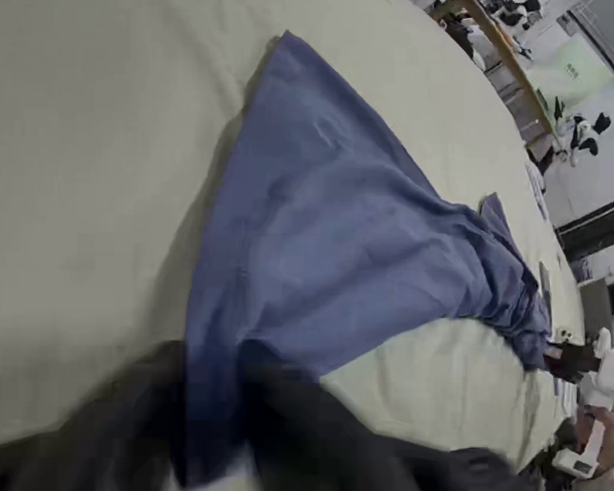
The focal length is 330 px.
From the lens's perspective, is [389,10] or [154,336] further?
[389,10]

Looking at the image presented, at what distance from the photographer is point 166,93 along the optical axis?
149 mm

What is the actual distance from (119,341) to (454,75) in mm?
832

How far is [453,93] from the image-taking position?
1.956 feet

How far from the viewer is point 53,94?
0.106 metres

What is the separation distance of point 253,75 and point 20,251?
0.178m

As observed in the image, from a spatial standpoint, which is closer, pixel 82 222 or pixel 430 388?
pixel 82 222

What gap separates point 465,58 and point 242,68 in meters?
1.110

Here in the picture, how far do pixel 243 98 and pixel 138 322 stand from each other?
0.469 ft

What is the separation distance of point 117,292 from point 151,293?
0.014m

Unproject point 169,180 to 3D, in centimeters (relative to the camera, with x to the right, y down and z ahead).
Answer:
(-6.2, -2.9, 14.1)

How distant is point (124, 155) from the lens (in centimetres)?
12.7

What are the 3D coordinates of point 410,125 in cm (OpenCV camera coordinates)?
(12.6, -13.1, 36.2)

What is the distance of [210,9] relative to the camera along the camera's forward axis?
19.1 cm

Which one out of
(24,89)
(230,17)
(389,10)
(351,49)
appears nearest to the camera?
(24,89)

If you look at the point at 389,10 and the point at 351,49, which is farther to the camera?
the point at 389,10

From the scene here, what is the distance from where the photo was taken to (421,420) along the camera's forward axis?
0.248m

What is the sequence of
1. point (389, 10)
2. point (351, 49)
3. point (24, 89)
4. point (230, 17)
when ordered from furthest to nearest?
point (389, 10) → point (351, 49) → point (230, 17) → point (24, 89)

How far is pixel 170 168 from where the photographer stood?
142 mm

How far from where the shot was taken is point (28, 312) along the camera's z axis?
8.8 cm

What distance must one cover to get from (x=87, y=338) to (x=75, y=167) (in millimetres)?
71

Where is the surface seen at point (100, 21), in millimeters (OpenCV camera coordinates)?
(-107, -124, 128)

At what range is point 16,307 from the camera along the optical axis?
0.278 ft
